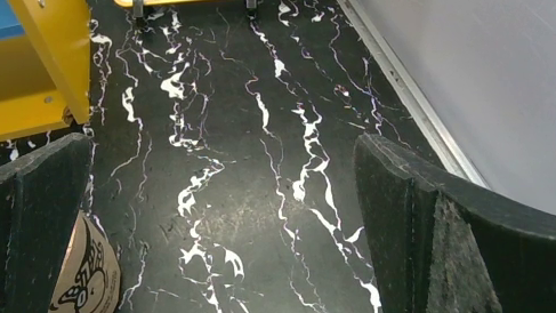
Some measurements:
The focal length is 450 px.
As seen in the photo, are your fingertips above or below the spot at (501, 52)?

Below.

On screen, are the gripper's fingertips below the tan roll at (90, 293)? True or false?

False.

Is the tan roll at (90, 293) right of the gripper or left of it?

Left.

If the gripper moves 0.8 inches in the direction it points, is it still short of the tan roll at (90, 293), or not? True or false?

False.

